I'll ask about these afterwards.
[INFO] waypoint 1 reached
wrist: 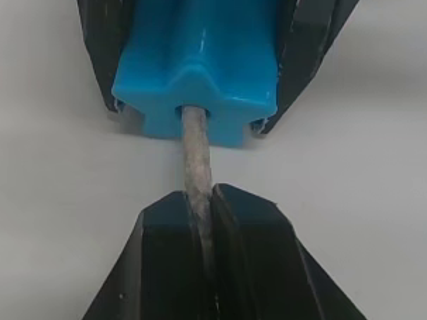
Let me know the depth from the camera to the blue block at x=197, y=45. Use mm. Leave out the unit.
101

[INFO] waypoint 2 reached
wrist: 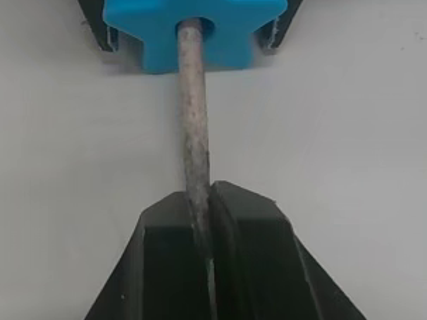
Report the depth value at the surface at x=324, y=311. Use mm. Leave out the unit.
68

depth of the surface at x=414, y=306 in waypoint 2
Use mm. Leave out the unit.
97

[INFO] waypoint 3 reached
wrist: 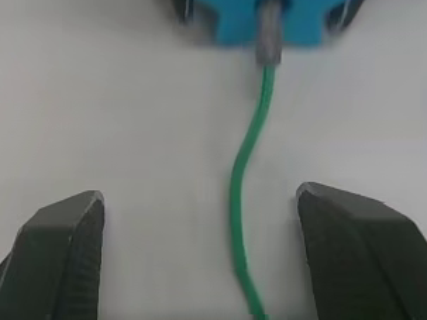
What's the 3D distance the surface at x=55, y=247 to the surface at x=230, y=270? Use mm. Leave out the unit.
39

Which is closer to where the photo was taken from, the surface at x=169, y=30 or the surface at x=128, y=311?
surface at x=128, y=311

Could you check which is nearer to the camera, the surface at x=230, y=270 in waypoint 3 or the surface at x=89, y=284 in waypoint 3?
surface at x=89, y=284 in waypoint 3

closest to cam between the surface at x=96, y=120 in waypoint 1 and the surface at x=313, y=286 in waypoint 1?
surface at x=313, y=286 in waypoint 1

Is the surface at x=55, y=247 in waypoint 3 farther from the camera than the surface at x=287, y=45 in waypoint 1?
No

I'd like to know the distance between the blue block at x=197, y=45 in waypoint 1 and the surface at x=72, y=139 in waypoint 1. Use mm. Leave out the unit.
34

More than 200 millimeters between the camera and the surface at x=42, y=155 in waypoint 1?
No

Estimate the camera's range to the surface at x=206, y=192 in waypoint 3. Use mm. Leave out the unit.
107

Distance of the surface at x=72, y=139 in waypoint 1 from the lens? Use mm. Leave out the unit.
115

